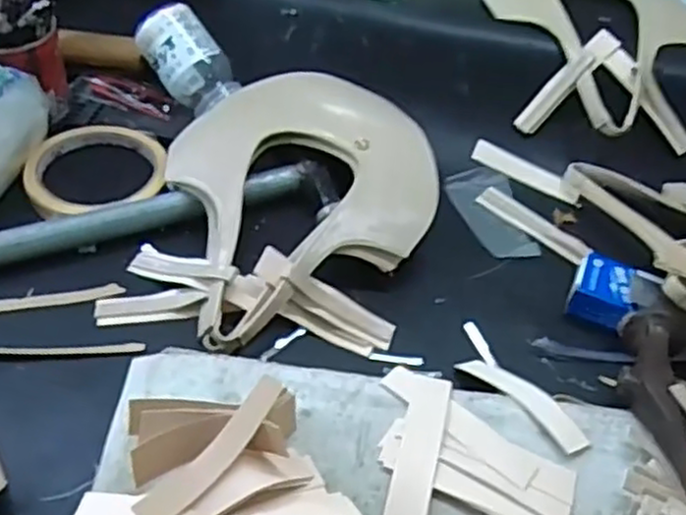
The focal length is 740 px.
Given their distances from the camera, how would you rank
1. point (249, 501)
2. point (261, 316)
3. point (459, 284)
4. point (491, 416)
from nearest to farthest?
point (249, 501)
point (491, 416)
point (261, 316)
point (459, 284)

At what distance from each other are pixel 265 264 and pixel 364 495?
14.7cm

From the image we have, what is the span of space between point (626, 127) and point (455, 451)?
0.995 feet

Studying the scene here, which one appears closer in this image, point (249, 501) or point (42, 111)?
point (249, 501)

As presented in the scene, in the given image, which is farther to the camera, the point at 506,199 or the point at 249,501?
the point at 506,199

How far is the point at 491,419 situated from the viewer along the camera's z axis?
377 millimetres

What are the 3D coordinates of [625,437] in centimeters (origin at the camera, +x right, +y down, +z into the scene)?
(14.5, 9.2, 37.7)

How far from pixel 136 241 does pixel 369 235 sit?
0.150m

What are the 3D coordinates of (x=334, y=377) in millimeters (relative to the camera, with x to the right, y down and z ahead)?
(-4, 63, 386)

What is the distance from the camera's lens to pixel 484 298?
47.7 cm

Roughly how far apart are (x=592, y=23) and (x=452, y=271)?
242 mm

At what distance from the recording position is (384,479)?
34.9 centimetres

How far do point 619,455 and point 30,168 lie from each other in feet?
1.328

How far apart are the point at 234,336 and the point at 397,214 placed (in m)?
0.133

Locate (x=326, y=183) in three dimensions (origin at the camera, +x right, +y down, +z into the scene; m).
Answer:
(-0.011, -0.050, 0.496)

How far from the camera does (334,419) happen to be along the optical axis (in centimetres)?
36.9

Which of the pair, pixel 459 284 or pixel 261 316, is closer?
pixel 261 316

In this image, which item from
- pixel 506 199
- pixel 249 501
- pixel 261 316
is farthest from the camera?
pixel 506 199

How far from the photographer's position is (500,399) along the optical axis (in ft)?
1.277

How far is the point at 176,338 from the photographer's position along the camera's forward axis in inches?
16.77

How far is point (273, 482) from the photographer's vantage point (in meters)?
0.328

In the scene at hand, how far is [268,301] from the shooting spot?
423 mm

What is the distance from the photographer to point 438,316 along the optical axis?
0.462 meters
